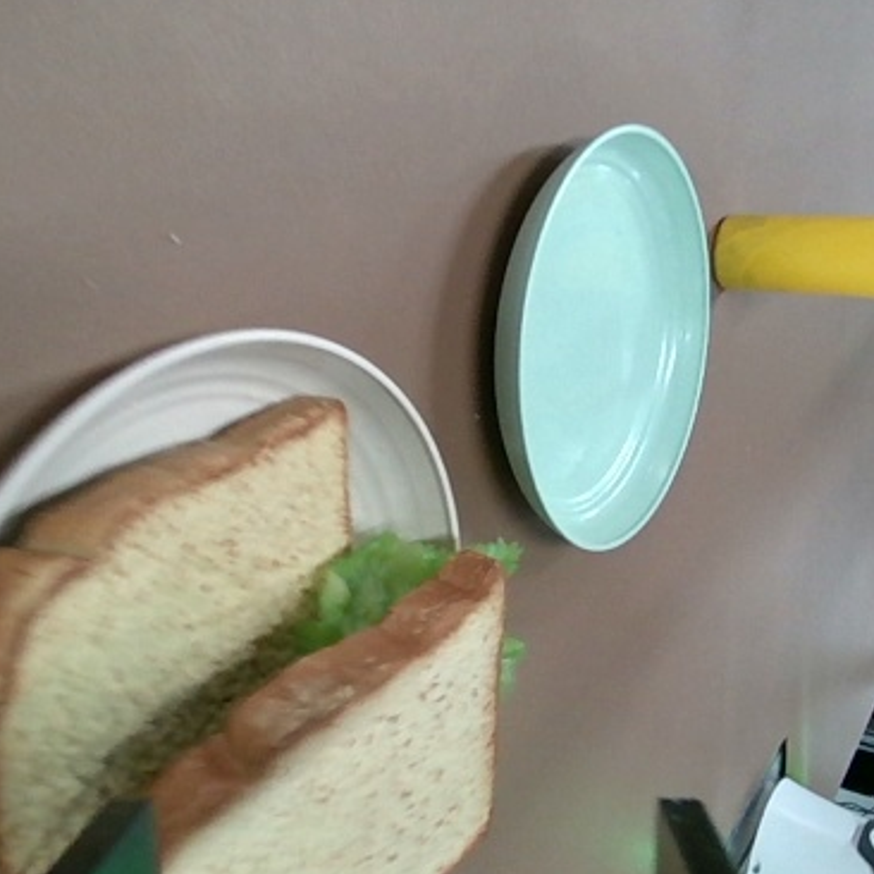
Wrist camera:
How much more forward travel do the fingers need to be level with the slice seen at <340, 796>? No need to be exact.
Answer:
About 63 millimetres.
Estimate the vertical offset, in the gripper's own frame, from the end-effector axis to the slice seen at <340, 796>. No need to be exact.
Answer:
Down by 24 millimetres.
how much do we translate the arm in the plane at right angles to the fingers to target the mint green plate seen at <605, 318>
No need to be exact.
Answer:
Right by 79 millimetres / up by 113 millimetres.
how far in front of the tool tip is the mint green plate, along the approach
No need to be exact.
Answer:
About 310 millimetres.
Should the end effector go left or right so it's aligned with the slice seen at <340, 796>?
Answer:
Left.
